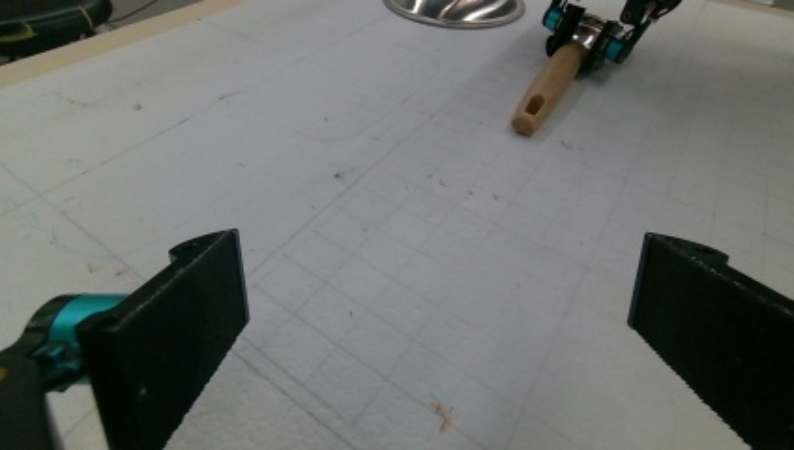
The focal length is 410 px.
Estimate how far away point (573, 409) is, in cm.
14.7
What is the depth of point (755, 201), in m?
0.236
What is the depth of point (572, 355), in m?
0.162
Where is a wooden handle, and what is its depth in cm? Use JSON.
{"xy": [547, 89], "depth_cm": 29.1}
